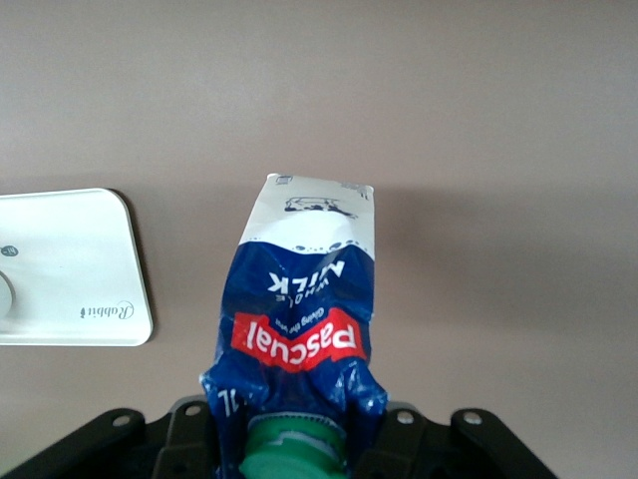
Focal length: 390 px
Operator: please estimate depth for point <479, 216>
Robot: 42.5 cm
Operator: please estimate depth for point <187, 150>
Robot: 45.7 cm
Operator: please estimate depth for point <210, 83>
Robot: 43.2 cm
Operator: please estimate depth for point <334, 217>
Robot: 16.9 cm
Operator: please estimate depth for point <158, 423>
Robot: 11.5 cm
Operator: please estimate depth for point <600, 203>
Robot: 40.2 cm
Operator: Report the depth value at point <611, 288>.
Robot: 42.4 cm
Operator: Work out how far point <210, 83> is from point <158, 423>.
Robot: 40.0 cm
